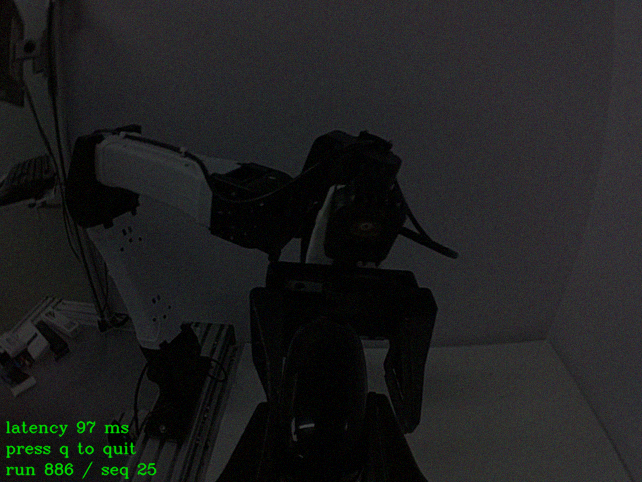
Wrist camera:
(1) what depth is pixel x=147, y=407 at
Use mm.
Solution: 512 mm
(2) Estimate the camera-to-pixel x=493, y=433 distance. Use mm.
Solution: 471 mm
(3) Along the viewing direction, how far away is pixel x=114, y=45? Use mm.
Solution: 469 mm
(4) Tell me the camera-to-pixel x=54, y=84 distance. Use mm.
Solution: 473 mm
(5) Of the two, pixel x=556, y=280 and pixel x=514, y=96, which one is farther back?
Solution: Pixel x=556, y=280
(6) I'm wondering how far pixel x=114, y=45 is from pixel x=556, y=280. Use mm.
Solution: 1001 mm
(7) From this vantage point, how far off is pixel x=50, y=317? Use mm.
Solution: 679 mm
